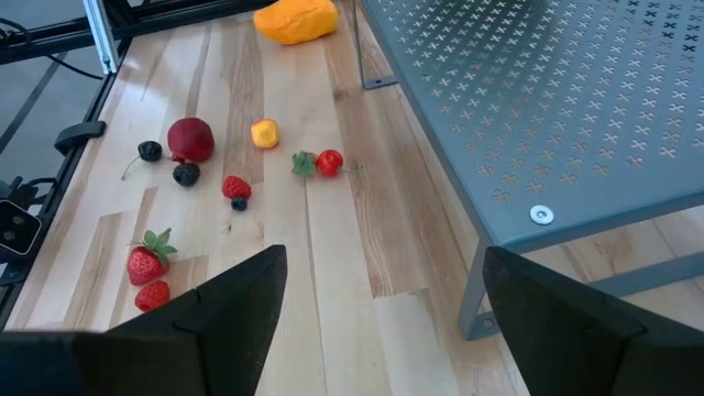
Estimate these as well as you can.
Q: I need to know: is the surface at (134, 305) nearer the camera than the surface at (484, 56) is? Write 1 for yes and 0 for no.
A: 0
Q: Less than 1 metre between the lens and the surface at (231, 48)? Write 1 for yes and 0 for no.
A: 1
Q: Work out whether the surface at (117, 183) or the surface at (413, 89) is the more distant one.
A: surface at (117, 183)
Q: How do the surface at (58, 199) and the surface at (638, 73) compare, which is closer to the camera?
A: surface at (638, 73)
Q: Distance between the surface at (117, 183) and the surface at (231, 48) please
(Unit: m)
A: 0.269
